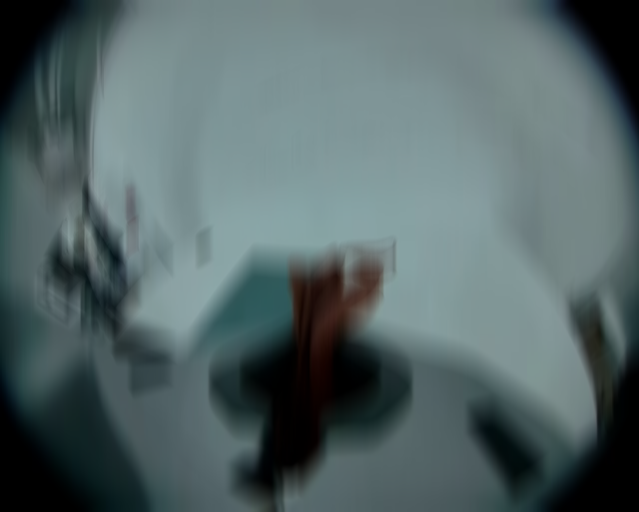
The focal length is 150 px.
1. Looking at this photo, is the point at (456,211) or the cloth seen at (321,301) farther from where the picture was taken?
The point at (456,211).
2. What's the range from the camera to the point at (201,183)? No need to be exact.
40 centimetres.
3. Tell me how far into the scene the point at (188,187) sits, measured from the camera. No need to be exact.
43 centimetres.
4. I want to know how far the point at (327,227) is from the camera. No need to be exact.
34 centimetres.
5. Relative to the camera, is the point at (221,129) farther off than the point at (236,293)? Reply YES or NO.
YES.
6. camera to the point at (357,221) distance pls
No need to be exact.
33 centimetres.
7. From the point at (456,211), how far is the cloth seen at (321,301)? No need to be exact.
37 centimetres.
